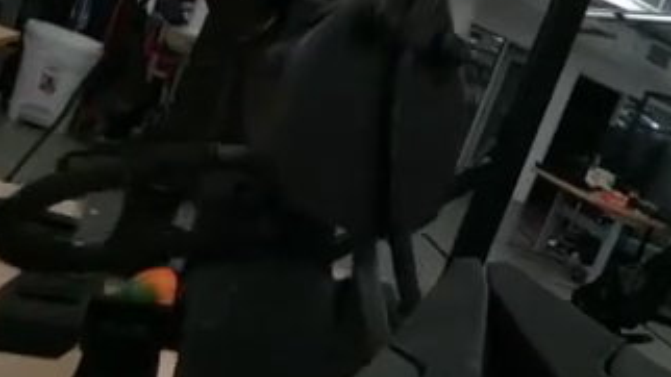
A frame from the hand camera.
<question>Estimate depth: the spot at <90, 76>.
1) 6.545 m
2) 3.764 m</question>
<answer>2)</answer>
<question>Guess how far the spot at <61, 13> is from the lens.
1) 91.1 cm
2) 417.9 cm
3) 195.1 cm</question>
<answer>2)</answer>
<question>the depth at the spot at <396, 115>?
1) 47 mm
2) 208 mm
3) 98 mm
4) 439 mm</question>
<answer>2)</answer>
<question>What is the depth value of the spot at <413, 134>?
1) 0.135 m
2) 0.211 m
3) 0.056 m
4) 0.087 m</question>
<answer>2)</answer>
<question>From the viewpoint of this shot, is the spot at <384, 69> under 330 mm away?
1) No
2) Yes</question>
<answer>2)</answer>
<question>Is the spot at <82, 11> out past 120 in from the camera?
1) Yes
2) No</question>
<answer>1)</answer>
